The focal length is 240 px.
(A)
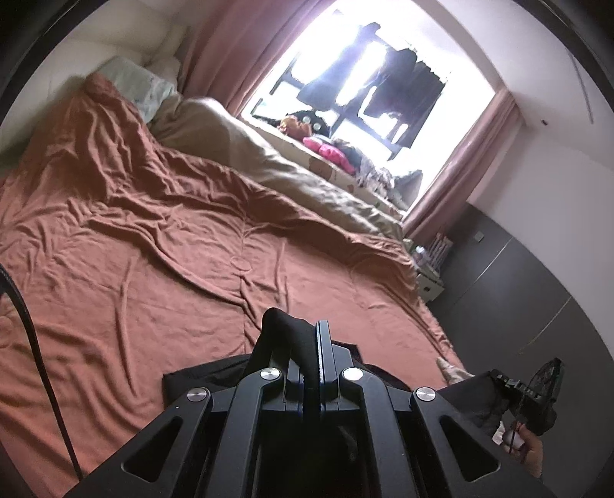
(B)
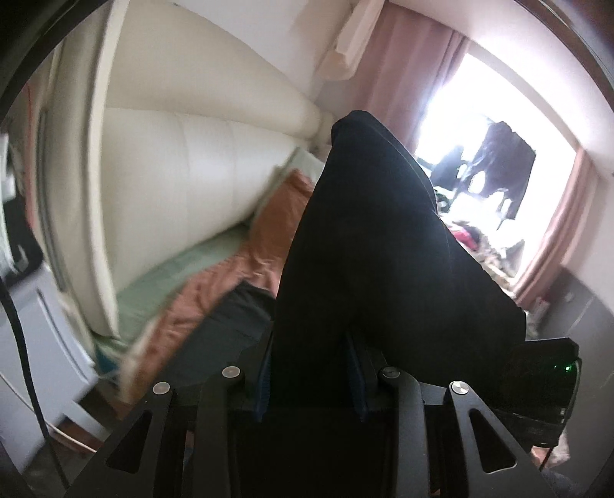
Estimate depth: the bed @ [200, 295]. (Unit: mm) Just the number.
513
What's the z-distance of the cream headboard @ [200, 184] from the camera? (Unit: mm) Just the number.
499
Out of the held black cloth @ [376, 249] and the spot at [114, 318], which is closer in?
held black cloth @ [376, 249]
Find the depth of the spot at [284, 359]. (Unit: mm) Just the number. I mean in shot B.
91
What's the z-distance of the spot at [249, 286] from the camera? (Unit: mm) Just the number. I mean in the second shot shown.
549
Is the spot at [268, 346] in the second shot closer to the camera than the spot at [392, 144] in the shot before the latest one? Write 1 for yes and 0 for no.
1
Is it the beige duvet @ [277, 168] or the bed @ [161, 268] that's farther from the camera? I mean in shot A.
beige duvet
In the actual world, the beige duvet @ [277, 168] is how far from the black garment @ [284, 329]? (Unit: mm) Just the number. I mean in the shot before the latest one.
1038
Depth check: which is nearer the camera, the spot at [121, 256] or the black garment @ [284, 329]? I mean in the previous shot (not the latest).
black garment @ [284, 329]
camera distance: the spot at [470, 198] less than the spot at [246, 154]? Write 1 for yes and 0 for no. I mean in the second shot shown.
0
